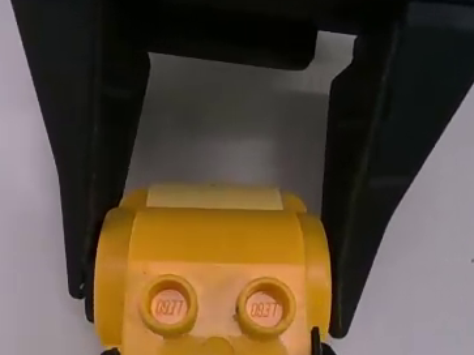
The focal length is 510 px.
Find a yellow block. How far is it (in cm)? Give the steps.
Position in the image: (214, 287)
Endpoints: (103, 343), (310, 343)
Apparent size = 310 − 103 = 207 px
Actual size ≈ 3.9 cm
Depth = focal length × actual size / apparent size = 510 × 3.9 / 207 = 9.6 cm
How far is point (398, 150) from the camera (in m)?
0.108
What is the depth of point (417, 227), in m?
0.154
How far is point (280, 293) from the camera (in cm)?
8.7
